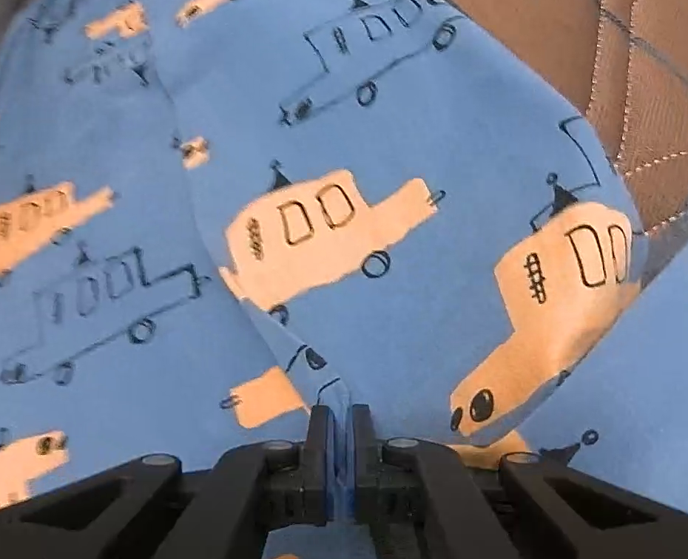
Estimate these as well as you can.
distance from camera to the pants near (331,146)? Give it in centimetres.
approximately 17.9 centimetres
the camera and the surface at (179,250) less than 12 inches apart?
yes
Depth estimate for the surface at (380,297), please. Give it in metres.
approximately 0.153 metres
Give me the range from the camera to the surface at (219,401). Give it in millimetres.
approximately 172 millimetres
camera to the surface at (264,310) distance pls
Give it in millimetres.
approximately 164 millimetres
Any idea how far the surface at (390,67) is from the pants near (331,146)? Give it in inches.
approximately 1.4 inches
